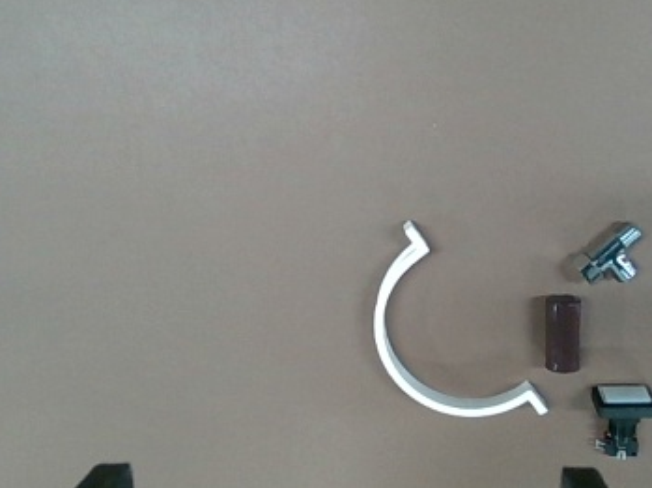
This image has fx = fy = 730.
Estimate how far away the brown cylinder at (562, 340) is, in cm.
61.3
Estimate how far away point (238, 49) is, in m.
0.594
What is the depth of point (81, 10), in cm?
59.4
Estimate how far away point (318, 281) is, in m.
0.627
